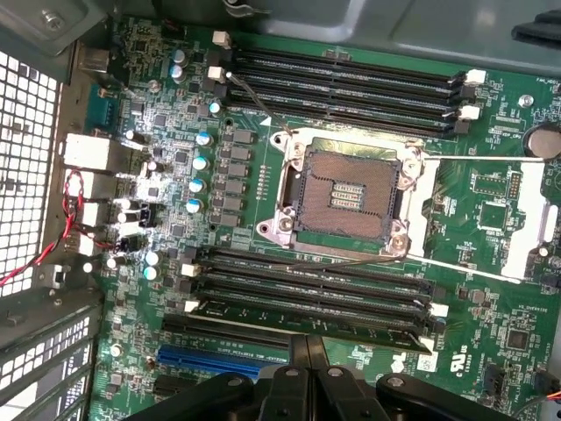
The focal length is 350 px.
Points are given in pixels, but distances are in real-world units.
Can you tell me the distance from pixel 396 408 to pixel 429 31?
0.611 feet

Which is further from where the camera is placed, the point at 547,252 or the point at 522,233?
the point at 547,252

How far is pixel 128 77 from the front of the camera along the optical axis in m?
0.218

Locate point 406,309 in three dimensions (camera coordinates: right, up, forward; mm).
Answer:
(79, -59, 214)

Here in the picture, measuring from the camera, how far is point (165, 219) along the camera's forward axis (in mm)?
221

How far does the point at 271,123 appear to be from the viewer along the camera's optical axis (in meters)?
0.217

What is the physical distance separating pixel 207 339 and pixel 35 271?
0.349ft

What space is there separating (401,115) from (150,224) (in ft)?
0.558

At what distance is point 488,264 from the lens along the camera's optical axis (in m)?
0.215

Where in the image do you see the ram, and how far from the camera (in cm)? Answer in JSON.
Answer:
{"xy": [307, 309], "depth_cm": 21.9}

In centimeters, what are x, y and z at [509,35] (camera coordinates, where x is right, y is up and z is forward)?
(12.1, 9.4, 17.9)

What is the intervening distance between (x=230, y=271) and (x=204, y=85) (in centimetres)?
11.6

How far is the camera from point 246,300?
0.725 feet

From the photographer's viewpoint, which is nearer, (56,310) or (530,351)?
(56,310)

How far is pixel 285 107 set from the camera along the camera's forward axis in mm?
212

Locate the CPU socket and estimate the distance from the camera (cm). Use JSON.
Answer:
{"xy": [344, 194], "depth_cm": 21.6}

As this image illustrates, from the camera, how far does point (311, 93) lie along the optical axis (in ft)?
0.695

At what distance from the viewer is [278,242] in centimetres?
21.8
